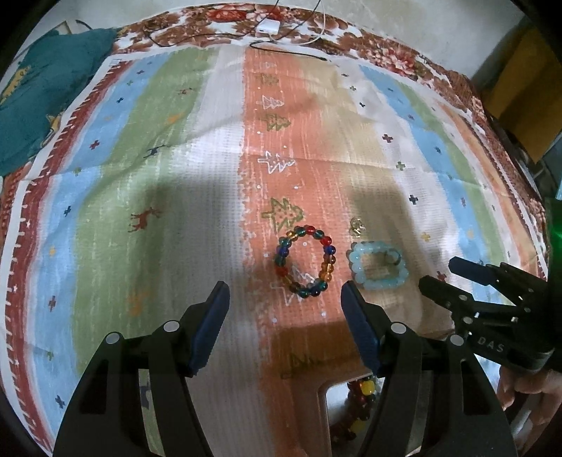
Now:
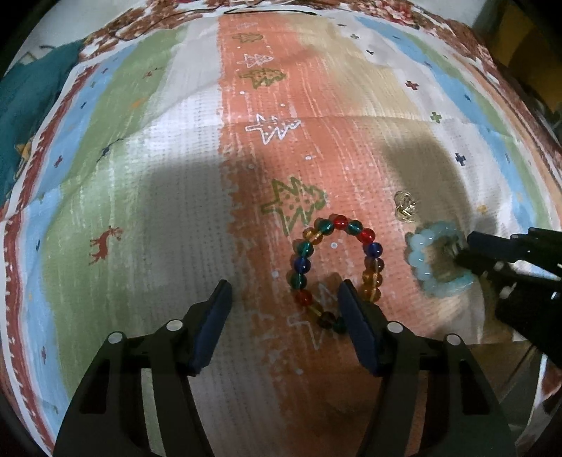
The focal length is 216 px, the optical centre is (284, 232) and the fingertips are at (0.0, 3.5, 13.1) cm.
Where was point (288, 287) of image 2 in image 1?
[273, 264]
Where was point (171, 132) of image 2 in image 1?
[206, 151]
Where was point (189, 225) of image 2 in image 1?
[213, 217]
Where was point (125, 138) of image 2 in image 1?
[171, 147]
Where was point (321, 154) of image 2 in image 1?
[304, 186]
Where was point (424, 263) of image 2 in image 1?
[359, 262]
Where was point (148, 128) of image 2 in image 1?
[189, 143]
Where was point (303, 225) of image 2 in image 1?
[287, 229]
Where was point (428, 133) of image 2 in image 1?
[389, 178]
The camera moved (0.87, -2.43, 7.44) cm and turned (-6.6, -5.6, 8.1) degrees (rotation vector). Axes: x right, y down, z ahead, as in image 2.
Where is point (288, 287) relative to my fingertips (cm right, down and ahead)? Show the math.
In image 1: (273, 264)
Lens distortion: small
Corrected for the turn = (273, 264) rotated by (6.6, 5.6, -8.1) degrees = (297, 239)
Parallax in y = 239 - 287 = -48 px
Pixels from centre = 239 - 232 = 7 px
Depth = (focal length * move down - pixels from centre * move ahead) / parallax = (216 * (-2.43) - 7 * 7.44) / (-48) = (-524.88 - 52.08) / (-48) = -576.96 / (-48) = 12.0 cm
Right of the camera = (x - centre x) * depth / focal length = (288 - 284) * 12.0 / 216 = 0.2 cm
Down from the camera = (y - centre y) * depth / focal length = (287 - 232) * 12.0 / 216 = 3.1 cm
From the fingertips = (right, down, depth) - fingertips = (0.2, 3.1, 12.0) - (0.0, 3.5, 13.1) = (0.2, -0.4, -1.1) cm
Between the fingers? yes
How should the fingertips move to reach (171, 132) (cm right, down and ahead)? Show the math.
In image 1: (206, 151)
Lens distortion: too large to triangulate
Depth by eye ≈ 14.2 cm
Right of the camera ≈ -9.0 cm
Down from the camera ≈ -7.9 cm
From the fingertips = (right, down, depth) - fingertips = (-9.0, -7.9, 14.2) - (0.0, 3.5, 13.1) = (-9.0, -11.4, 1.1) cm
Between the fingers? no
